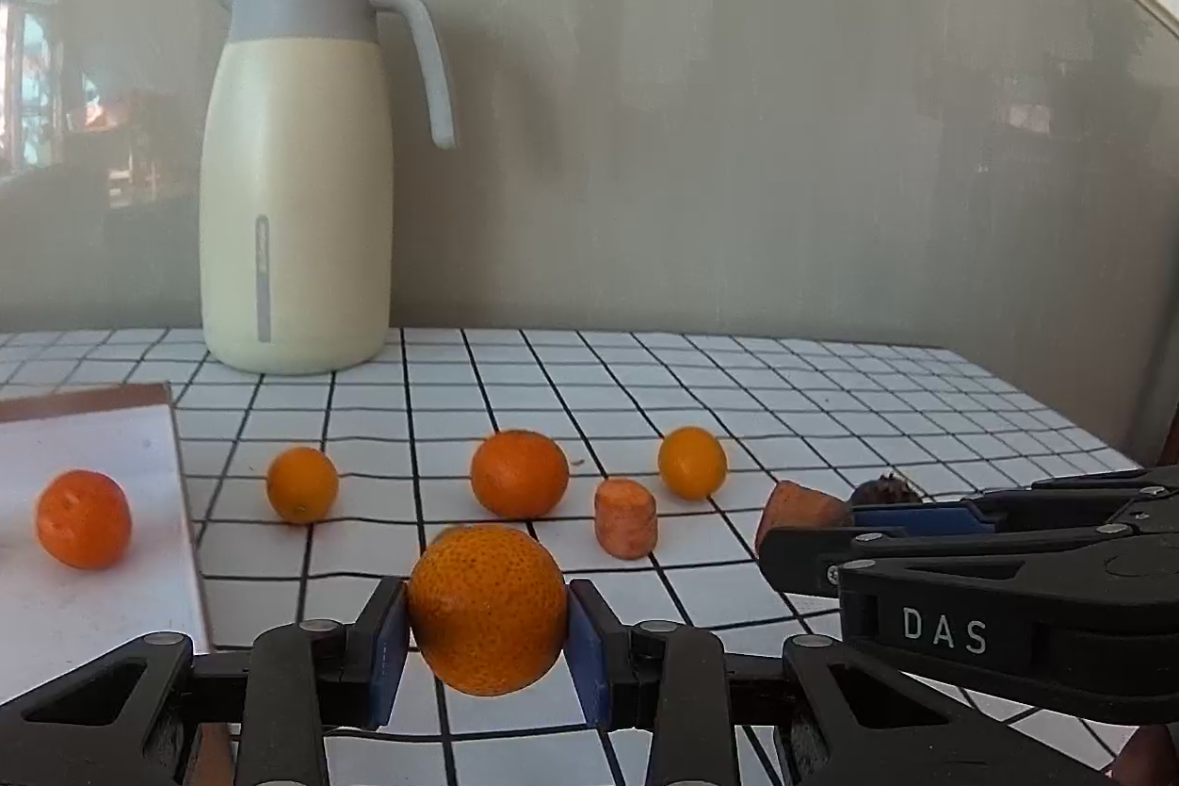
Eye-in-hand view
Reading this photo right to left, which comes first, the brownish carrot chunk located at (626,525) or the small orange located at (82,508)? the brownish carrot chunk
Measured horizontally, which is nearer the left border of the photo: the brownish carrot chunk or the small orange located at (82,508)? the small orange
